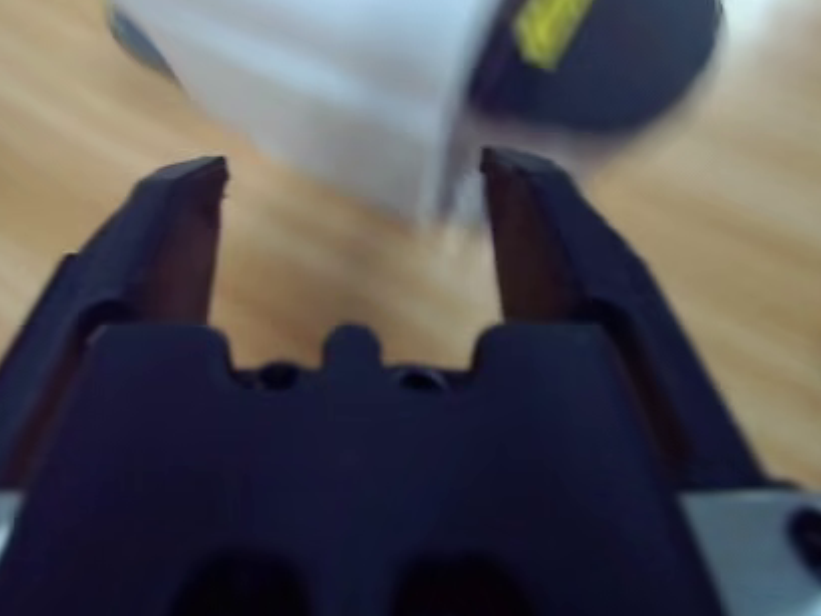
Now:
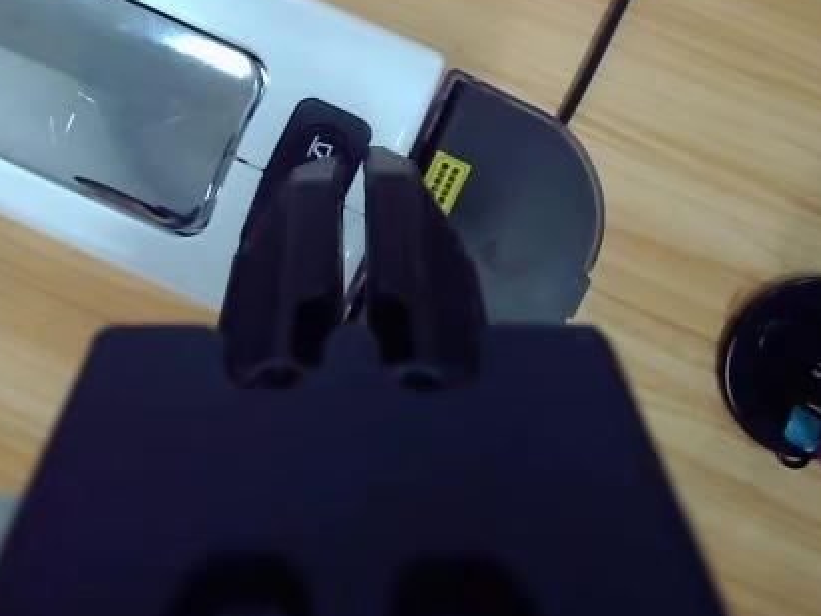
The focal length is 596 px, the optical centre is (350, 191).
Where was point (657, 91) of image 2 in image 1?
[726, 88]
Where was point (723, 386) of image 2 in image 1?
out of view
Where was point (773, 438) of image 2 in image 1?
out of view
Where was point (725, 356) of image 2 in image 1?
out of view
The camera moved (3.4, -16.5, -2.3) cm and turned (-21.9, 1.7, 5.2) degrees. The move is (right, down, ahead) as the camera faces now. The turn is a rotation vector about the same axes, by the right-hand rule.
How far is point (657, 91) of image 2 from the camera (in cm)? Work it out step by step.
Match in image 1: (726, 88)
Lens distortion: small
Without the rotation = (726, 88) rotated by (21.9, -1.7, -5.2) degrees = (739, -213)
Disparity in y = -213 - 91 = -304 px
Pixels from centre = -213 - 191 = -404 px
Depth = (focal length * move down - pixels from centre * move ahead) / disparity = (596 * (-16.5) - (-404) * (-2.3)) / (-304) = (-9834 - 929.2) / (-304) = -10763.2 / (-304) = 35.4 cm
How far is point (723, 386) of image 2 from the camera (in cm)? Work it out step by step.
Match in image 1: out of view, so can't triangulate
Depth ≈ 35.8 cm
